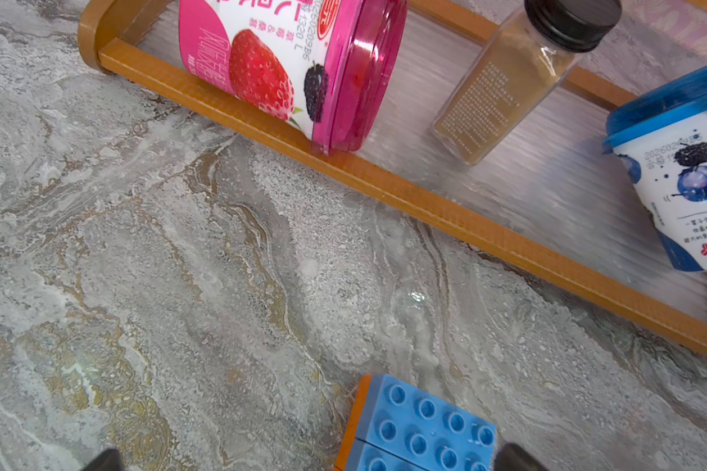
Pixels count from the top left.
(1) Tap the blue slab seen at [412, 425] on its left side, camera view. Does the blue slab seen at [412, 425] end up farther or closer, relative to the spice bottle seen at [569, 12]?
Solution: Closer
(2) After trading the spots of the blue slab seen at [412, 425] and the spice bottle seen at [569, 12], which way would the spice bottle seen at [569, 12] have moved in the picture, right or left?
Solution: Left
